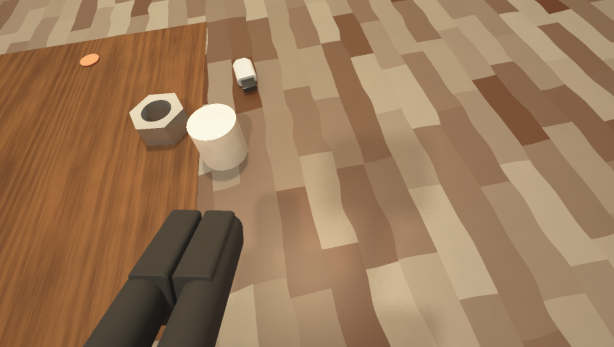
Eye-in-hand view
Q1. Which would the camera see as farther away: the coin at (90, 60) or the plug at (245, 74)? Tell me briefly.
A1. The coin.

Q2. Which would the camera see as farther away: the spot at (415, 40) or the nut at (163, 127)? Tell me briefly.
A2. The spot at (415, 40).

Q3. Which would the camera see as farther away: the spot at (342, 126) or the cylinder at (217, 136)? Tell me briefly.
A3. The spot at (342, 126).

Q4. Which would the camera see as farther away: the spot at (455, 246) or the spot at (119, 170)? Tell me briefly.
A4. The spot at (119, 170).

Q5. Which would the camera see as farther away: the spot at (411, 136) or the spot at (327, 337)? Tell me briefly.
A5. The spot at (411, 136).

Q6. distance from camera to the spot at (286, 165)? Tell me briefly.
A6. Roughly 24.8cm from the viewpoint.

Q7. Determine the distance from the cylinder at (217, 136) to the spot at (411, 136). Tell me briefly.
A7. roughly 14.3cm

